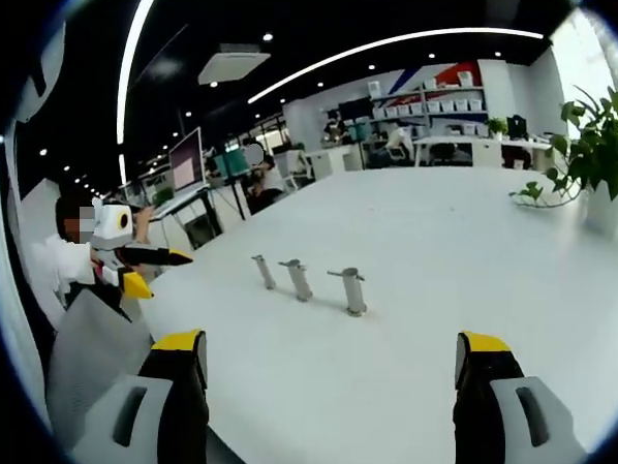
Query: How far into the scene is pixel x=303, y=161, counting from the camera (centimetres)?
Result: Close to 360.1 cm.
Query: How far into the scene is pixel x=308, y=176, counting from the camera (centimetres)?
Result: Close to 369.2 cm.
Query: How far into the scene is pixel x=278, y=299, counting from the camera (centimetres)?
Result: Close to 34.2 cm.
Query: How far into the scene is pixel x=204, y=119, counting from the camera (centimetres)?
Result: Close to 179.4 cm.
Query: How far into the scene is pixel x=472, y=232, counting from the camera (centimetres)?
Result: Close to 35.2 cm.
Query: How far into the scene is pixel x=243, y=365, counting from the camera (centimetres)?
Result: Close to 23.0 cm.
